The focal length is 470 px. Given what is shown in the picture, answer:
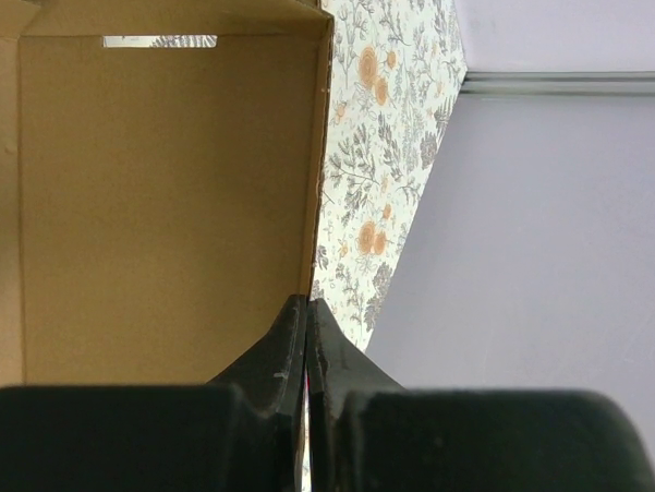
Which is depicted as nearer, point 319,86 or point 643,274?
point 319,86

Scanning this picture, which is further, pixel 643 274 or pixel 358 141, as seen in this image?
pixel 643 274

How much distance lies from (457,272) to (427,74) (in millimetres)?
270

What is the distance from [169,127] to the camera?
0.570 ft

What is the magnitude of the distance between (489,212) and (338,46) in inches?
14.87

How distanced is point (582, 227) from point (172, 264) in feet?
1.99

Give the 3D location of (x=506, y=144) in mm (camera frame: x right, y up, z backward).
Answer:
(274, 155, -733)

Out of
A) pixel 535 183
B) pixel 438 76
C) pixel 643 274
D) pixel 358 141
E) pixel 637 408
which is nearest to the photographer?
pixel 358 141

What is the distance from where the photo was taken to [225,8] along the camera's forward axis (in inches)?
6.10

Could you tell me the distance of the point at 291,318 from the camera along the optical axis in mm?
120

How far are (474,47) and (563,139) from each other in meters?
0.20

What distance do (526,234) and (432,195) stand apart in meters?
0.15

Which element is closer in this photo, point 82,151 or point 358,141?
point 82,151

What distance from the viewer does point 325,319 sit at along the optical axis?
12.1 cm

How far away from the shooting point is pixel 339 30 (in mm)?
418

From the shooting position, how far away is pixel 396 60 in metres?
0.53

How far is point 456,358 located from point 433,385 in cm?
4.7

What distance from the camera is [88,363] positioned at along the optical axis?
0.628ft

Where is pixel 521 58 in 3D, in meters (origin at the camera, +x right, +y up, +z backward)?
(0.297, 0.287, -0.732)

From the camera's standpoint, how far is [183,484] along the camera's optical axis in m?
0.03

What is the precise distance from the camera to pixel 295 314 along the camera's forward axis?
0.403 ft

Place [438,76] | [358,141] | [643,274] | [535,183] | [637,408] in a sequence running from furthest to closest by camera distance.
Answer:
[535,183]
[438,76]
[643,274]
[637,408]
[358,141]

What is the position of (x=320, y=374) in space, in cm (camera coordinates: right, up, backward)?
(-0.1, -2.3, -8.5)
